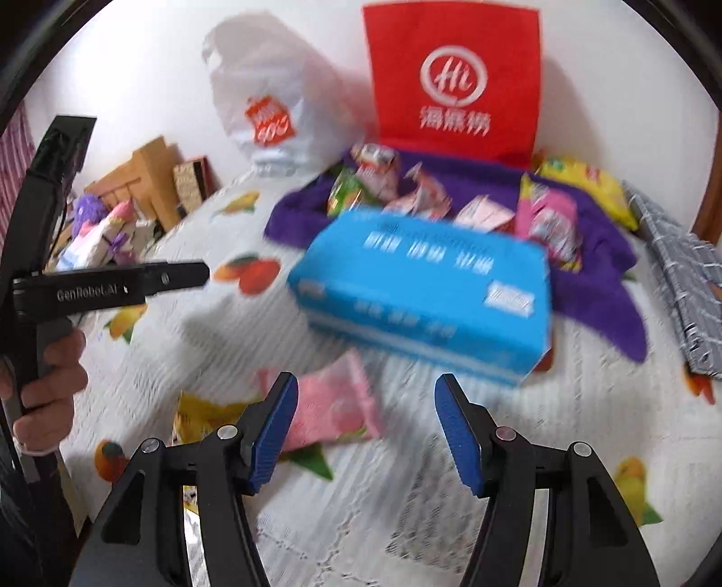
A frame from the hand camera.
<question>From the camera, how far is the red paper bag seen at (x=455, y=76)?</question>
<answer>24.4 centimetres</answer>
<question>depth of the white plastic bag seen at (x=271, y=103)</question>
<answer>31.6 centimetres</answer>
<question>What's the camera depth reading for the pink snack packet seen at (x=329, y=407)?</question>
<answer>13.8 centimetres</answer>
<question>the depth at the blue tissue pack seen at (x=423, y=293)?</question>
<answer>14.2 centimetres</answer>
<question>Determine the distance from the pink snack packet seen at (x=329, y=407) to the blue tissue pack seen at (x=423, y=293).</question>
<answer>7.7 centimetres</answer>
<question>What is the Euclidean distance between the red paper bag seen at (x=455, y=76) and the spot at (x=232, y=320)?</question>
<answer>37.5 centimetres</answer>
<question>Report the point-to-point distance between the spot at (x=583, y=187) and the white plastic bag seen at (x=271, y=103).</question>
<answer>46.6 centimetres</answer>
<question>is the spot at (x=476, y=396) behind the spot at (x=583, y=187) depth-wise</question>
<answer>no</answer>
